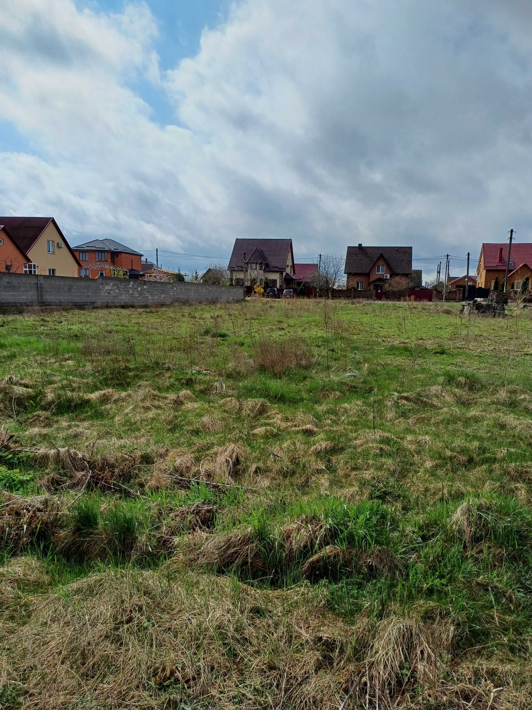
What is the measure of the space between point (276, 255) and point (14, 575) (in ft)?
192

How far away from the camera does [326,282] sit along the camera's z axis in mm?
59719

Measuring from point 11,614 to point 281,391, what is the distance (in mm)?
5129

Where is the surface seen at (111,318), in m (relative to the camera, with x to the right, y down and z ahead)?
(-6.48, -1.52, 16.81)

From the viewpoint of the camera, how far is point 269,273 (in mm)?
58156

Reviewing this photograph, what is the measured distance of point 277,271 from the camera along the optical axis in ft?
190

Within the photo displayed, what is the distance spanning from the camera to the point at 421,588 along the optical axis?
8.68 ft

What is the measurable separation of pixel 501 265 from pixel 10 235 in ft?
208

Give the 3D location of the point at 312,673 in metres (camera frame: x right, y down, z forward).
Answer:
(0.24, 1.64, 2.06)

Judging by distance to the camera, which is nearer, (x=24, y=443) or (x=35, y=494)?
(x=35, y=494)

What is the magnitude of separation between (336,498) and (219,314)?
17.0m

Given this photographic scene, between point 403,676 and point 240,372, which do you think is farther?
point 240,372

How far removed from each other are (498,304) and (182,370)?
82.7 ft

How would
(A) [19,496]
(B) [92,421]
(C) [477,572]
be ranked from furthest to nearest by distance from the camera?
1. (B) [92,421]
2. (A) [19,496]
3. (C) [477,572]

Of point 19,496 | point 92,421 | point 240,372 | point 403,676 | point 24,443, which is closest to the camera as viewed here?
point 403,676

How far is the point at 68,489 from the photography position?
3.84 meters

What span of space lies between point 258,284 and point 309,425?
4882cm

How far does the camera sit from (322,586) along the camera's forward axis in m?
2.65

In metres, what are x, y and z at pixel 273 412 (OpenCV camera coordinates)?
(0.12, 0.88, 6.11)

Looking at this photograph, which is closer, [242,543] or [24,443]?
[242,543]

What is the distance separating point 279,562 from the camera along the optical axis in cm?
288

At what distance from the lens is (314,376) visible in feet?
26.5

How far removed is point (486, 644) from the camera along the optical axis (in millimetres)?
2230
